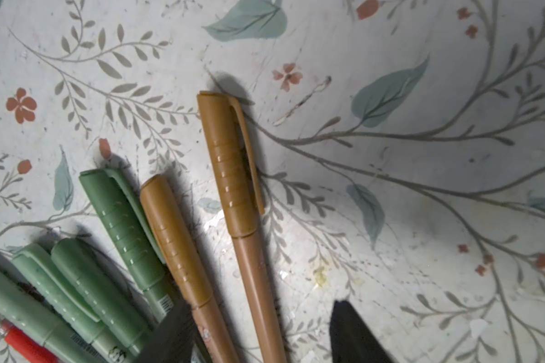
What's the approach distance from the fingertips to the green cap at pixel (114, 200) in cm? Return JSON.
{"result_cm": 5.2}
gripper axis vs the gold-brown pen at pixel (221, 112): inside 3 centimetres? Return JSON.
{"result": false}
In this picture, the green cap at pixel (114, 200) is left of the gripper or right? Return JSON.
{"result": "left"}
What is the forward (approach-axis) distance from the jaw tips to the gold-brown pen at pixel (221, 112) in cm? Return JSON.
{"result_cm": 5.1}
